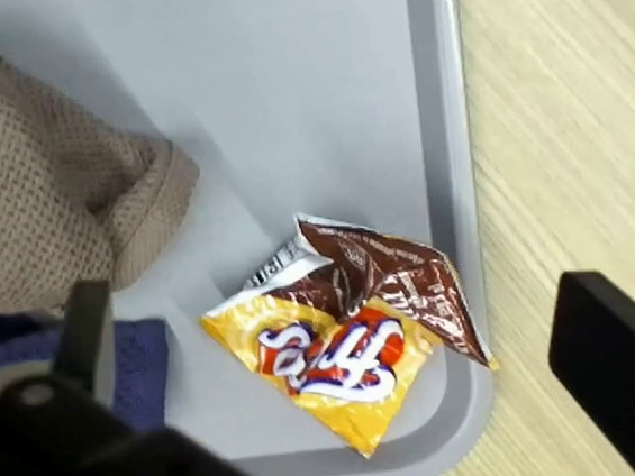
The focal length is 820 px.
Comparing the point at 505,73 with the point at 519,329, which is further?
the point at 519,329

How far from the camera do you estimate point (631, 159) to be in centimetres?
43.3

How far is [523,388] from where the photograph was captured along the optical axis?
0.456m

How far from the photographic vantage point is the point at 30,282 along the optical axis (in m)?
0.339

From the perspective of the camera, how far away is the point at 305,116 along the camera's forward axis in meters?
0.410

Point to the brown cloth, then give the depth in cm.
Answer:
(15, 170), 32.8 cm

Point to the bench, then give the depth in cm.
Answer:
[634, 102], 42.7 cm

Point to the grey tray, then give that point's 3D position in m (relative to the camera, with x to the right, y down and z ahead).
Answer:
(283,35), at (-0.017, -0.099, 0.401)

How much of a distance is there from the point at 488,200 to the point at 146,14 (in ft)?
0.637

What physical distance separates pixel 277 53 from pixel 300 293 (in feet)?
0.388

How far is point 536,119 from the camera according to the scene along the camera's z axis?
42.4 centimetres

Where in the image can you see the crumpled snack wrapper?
[339, 331]

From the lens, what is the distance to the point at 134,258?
370mm

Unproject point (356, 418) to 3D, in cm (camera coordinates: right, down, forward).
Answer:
(1.8, 9.1, 42.8)

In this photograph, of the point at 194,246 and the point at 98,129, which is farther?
the point at 194,246

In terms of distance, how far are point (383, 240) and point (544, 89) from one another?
123 millimetres

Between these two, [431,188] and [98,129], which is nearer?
[98,129]

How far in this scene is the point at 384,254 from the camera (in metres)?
0.368

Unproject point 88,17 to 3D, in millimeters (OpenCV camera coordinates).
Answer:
(-112, -109, 390)

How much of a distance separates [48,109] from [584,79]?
0.259 m

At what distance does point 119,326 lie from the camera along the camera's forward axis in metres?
0.423
